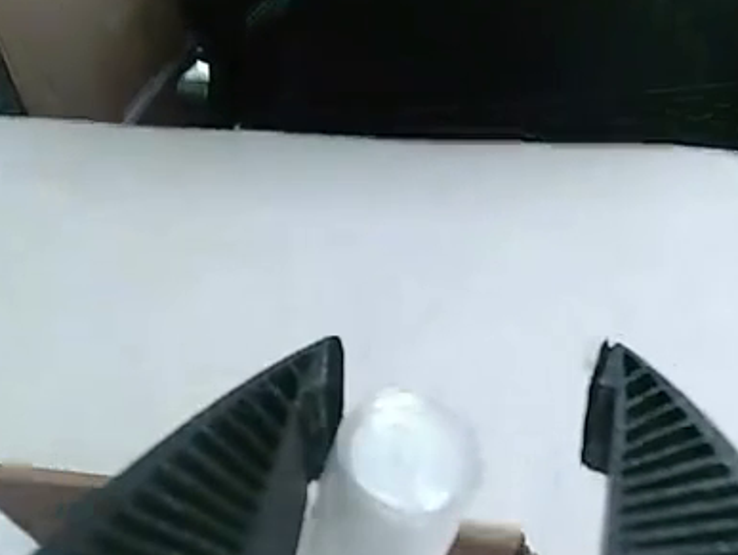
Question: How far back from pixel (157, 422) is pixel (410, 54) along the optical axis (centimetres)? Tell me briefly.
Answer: Estimated 24.4 centimetres.

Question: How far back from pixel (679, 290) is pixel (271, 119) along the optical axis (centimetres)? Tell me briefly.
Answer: Estimated 33.1 centimetres.

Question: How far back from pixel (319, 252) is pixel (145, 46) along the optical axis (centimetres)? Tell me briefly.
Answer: Estimated 95.9 centimetres.

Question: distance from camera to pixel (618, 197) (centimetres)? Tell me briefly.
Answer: It's roughly 36.6 centimetres from the lens.

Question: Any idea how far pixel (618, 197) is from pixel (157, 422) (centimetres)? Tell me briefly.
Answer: Just about 20.9 centimetres.

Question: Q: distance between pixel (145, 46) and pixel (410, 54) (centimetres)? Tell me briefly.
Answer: Somewhere around 87.9 centimetres.

